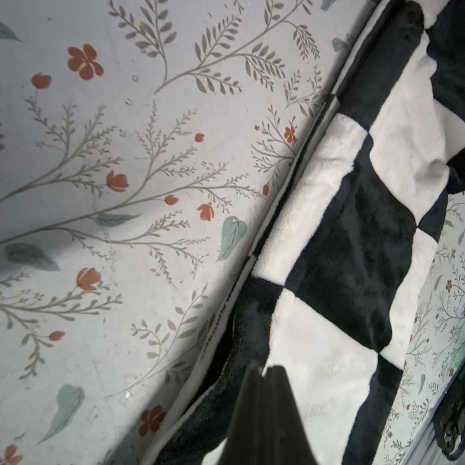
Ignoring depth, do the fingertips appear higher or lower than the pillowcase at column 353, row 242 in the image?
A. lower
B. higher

A.

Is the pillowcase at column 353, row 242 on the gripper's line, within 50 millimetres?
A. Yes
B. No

B.

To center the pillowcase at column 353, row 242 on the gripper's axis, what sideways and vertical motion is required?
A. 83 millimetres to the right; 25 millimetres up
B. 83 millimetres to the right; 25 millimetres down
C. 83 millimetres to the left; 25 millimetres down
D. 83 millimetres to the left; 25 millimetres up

B.

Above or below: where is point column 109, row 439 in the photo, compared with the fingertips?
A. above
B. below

B.

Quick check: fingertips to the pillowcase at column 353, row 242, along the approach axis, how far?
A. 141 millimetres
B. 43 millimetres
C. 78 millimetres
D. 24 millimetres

A.

